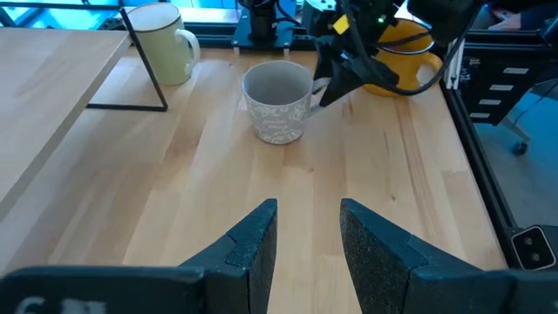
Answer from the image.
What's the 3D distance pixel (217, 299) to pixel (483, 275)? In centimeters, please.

~3.8cm

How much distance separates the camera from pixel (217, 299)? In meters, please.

Roughly 0.040m.

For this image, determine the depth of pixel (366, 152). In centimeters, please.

Close to 45.0cm.

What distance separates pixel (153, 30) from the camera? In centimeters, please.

Around 45.2cm.

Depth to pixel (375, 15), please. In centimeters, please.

34.2cm.

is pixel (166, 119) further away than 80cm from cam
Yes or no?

no

